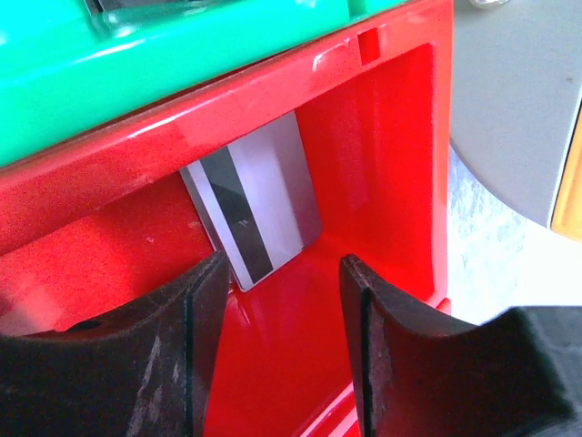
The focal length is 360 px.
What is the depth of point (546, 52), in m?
0.143
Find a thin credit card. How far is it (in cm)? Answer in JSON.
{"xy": [249, 188], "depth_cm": 15.7}
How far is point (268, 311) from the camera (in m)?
0.169
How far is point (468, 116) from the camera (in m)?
0.180
